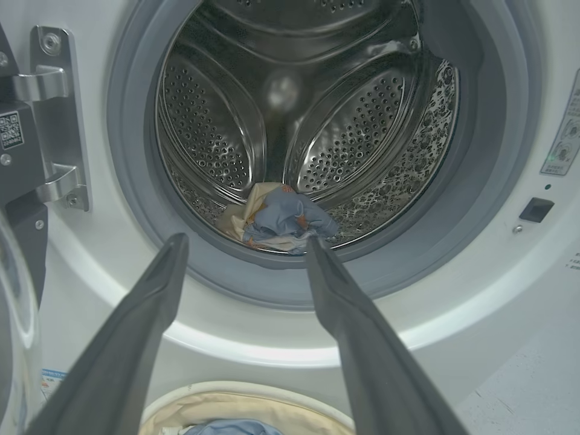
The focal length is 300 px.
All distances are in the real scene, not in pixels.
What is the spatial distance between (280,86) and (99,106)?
1.309ft

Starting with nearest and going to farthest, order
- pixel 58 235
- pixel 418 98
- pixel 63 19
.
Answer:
pixel 63 19 < pixel 58 235 < pixel 418 98

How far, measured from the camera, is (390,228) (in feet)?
1.199

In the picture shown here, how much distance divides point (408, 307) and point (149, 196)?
0.299 m

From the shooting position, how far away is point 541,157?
25.8 cm

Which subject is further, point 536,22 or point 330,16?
point 330,16

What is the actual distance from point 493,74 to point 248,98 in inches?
16.36

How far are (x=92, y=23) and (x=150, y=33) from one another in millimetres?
38

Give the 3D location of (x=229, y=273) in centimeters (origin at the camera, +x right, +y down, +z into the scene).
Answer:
(-7.0, 6.4, 33.3)

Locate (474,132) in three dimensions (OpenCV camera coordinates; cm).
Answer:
(16.4, -7.7, 28.2)

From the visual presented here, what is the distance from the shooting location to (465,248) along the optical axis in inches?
12.25

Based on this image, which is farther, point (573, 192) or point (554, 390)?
point (554, 390)

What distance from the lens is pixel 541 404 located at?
70.4 centimetres

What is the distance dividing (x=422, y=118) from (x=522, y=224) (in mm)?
331

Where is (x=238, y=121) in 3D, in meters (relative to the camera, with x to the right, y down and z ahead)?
(-0.104, -0.190, 0.577)

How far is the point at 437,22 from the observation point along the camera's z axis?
24.0 cm

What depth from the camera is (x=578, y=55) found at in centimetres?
21.3

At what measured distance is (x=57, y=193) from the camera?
0.215 metres

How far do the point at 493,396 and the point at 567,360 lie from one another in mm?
320

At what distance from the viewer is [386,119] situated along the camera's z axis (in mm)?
602

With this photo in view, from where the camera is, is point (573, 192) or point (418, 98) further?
point (418, 98)

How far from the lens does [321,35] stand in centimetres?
50.1

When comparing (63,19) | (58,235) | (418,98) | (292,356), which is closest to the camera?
(63,19)
